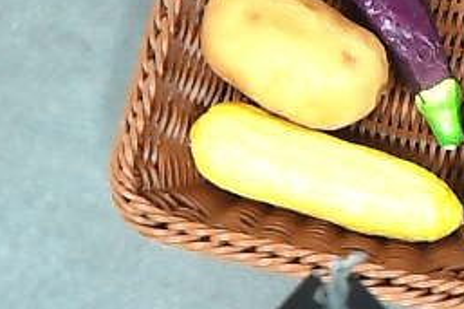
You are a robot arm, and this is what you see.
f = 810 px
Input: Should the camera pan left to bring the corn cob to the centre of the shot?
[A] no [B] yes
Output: [A]
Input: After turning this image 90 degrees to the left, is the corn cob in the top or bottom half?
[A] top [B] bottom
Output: [A]
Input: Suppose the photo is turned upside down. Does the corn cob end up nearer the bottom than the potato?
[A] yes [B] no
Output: [B]
